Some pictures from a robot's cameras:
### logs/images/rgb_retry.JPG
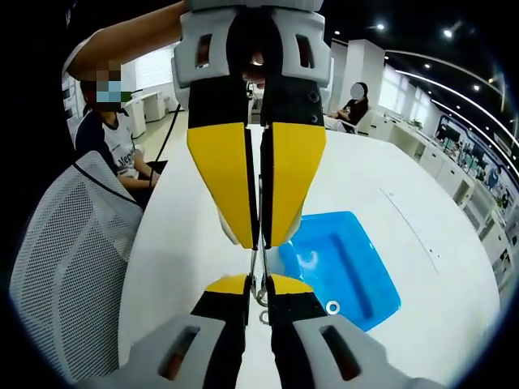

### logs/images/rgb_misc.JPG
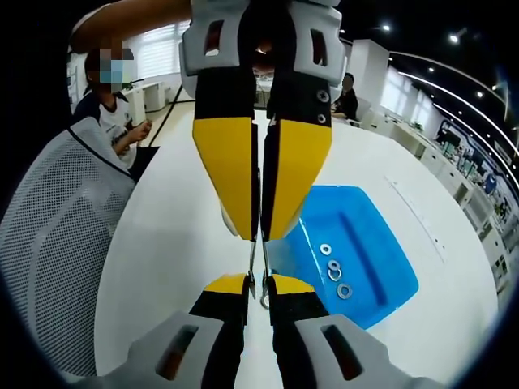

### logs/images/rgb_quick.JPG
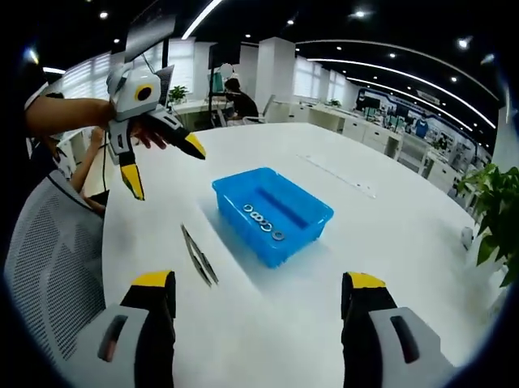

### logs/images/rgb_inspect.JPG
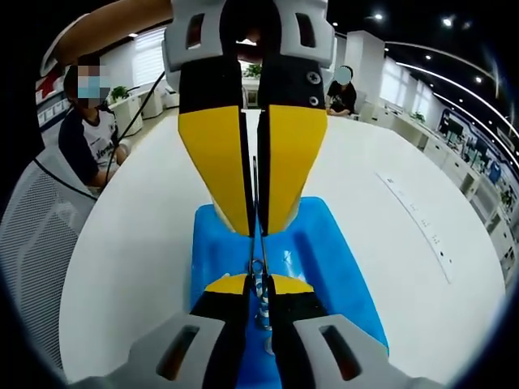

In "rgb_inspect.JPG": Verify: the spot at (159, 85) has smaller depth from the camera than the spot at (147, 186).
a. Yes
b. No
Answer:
b.
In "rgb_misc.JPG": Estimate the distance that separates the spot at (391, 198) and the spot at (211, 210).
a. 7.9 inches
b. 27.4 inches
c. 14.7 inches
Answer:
c.
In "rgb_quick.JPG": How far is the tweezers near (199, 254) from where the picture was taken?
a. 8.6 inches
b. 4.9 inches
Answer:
a.
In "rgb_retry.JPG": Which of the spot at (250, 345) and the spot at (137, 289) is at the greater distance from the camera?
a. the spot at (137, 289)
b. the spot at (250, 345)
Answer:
a.
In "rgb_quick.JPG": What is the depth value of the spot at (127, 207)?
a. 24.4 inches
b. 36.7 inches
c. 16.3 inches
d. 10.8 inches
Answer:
d.
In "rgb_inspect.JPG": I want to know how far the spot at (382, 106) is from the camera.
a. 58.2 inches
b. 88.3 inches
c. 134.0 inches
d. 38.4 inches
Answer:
b.
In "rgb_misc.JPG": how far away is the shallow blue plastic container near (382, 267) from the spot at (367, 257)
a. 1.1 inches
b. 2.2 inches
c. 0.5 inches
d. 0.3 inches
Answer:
a.
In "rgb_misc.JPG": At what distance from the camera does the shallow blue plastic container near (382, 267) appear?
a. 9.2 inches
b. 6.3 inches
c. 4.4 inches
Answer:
b.
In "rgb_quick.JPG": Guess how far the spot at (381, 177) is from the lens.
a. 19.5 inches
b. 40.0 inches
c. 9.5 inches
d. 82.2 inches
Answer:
a.
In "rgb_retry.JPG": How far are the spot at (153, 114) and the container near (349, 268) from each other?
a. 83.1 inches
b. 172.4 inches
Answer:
b.
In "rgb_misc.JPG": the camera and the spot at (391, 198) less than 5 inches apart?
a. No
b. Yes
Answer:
a.
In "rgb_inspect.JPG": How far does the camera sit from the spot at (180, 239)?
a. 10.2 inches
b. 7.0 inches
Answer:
b.
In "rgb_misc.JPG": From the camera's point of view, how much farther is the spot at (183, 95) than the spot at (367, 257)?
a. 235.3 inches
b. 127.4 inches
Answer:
b.
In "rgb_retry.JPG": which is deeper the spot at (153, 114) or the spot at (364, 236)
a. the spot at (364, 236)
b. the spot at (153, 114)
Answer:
b.
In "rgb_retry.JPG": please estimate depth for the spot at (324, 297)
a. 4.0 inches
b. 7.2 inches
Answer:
b.
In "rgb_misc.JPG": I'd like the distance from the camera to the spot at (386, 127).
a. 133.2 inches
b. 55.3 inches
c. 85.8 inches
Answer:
c.
